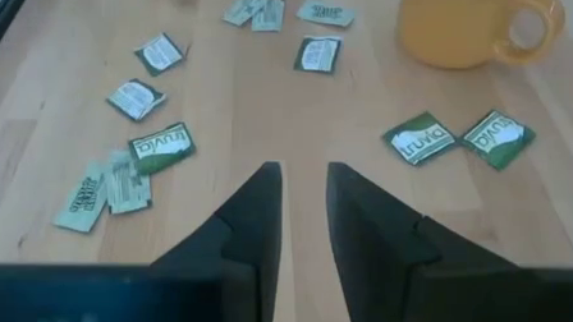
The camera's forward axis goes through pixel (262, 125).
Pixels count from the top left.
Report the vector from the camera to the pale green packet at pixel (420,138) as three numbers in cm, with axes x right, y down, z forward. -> (12.9, 1.2, 33.6)
